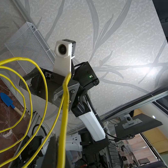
By my estimate, the point at (x=128, y=116) is 845 mm from the camera.
Of the two, the point at (x=0, y=44) and the point at (x=93, y=121), the one nearest the camera is the point at (x=93, y=121).
The distance from the camera to the point at (x=113, y=23) is 652 mm.
From the point at (x=0, y=44) to the point at (x=111, y=28) it is 706 mm.
